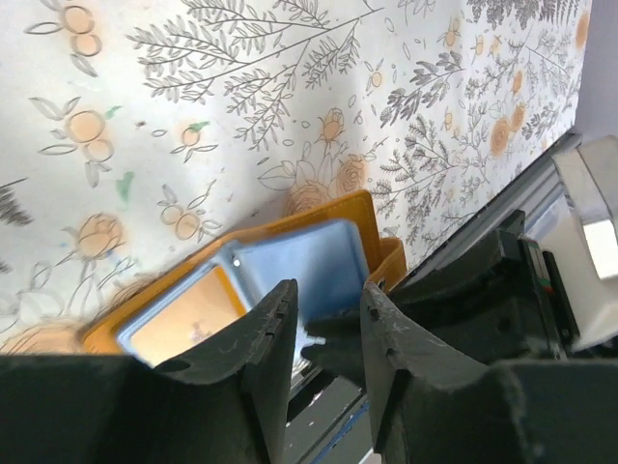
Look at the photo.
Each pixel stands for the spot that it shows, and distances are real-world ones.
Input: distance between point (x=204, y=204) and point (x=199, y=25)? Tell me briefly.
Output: Around 79 mm, point to point.
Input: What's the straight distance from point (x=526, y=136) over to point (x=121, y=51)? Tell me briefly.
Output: Around 433 mm.
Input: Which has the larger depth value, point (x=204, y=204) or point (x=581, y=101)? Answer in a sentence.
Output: The farther one is point (x=581, y=101).
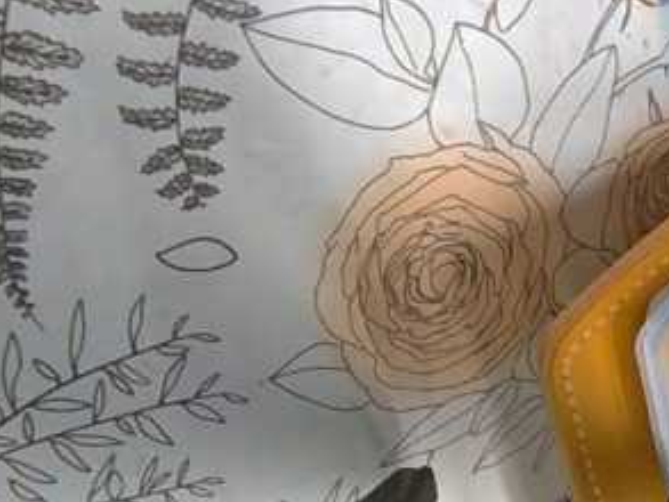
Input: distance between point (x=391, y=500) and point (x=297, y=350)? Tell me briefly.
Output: Around 25 mm, point to point.
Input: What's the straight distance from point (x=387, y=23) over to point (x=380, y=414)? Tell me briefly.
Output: Around 55 mm.
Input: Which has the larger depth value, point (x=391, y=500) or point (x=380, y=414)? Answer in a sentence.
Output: The farther one is point (x=380, y=414).
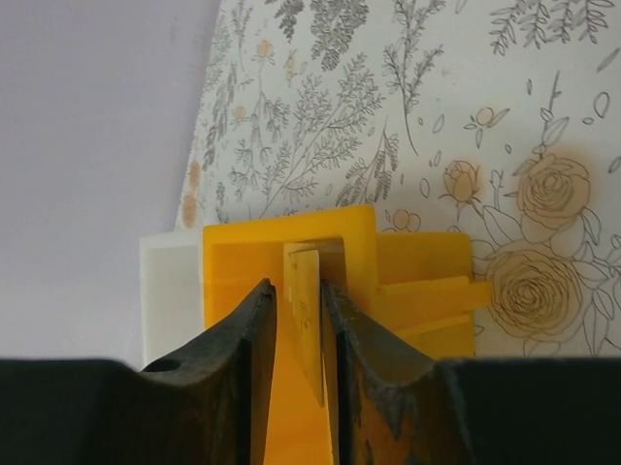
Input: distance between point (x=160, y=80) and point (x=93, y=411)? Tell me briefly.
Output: Around 417 mm, point to point.
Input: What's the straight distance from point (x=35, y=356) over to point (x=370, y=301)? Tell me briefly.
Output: Around 490 mm.
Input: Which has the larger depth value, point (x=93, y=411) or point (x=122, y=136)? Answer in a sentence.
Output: The farther one is point (x=122, y=136).
